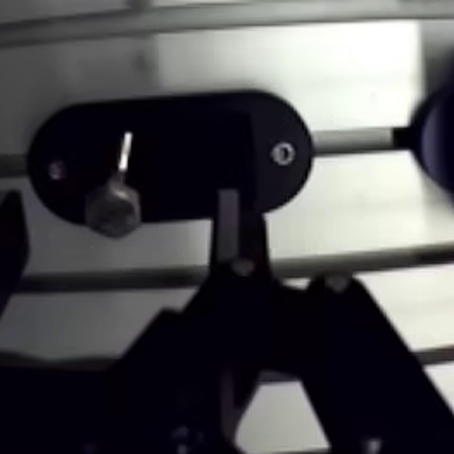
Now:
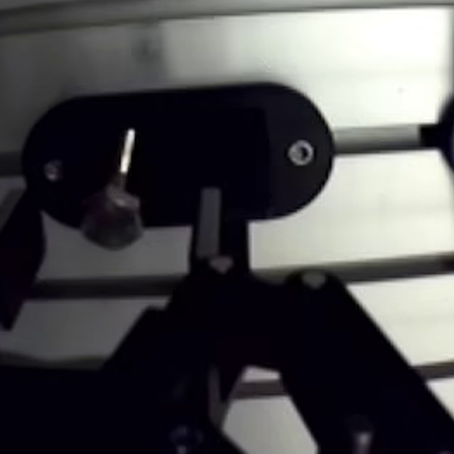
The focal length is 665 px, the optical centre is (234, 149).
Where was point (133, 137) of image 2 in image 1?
[130, 139]
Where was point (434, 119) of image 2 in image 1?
[405, 123]
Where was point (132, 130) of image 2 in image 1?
[129, 133]
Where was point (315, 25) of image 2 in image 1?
[295, 37]
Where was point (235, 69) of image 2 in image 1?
[223, 78]
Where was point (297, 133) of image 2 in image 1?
[280, 136]
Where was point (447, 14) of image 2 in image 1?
[417, 26]
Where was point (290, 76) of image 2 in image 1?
[273, 84]
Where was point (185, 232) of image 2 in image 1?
[178, 227]
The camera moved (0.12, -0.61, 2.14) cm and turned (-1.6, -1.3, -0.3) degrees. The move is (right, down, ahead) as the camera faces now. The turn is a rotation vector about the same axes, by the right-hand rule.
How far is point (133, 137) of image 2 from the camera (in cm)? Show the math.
Same point in image 1: (130, 139)
Lens distortion: small
Without the rotation = (130, 139) rotated by (1.6, 1.3, 0.3) degrees = (145, 120)
Parallax in y = 120 - 137 = -17 px
Pixels from centre = 120 - 149 = -29 px
Depth = (focal length · move down - pixels from centre · move ahead) / parallax = (665 · (-0.61) - (-29) · 2.14) / (-17) = (-405.65 - (-62.06)) / (-17) = -343.59 / (-17) = 20.2 cm
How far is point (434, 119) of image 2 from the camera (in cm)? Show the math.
Same point in image 1: (405, 123)
Lens distortion: too large to triangulate
Depth ≈ 22.2 cm
